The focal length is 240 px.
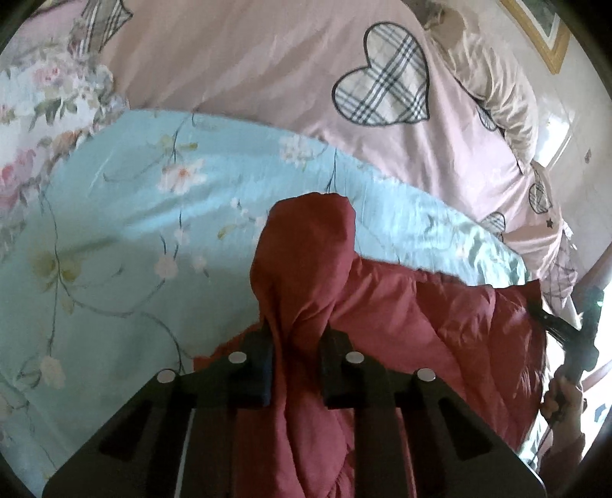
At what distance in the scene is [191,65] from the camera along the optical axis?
26.1cm

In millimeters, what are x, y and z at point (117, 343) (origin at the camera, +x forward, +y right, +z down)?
(155, -159, 83)

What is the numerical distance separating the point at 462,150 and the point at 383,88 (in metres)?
0.241

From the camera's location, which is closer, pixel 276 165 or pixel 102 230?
pixel 102 230

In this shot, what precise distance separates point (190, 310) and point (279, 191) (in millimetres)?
206

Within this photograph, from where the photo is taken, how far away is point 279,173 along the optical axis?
33.5cm

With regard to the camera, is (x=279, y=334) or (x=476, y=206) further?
(x=476, y=206)

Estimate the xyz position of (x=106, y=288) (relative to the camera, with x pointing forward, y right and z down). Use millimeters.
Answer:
(176, -186, 37)

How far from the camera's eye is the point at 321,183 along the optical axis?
362mm

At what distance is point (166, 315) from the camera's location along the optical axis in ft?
0.633

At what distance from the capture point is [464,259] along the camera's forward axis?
0.447m

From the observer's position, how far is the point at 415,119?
34.4 cm

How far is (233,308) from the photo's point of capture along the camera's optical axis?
0.225m

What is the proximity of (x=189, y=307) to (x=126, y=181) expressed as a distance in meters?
0.189

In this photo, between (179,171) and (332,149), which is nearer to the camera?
(179,171)

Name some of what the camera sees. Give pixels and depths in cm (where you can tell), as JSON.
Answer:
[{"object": "dark red padded garment", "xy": [402, 318]}, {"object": "light blue floral quilt", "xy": [134, 214], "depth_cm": 22.9}, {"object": "beige pillow", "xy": [493, 88]}]

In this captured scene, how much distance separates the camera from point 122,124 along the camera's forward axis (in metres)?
0.274

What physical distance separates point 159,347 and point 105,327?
0.058m
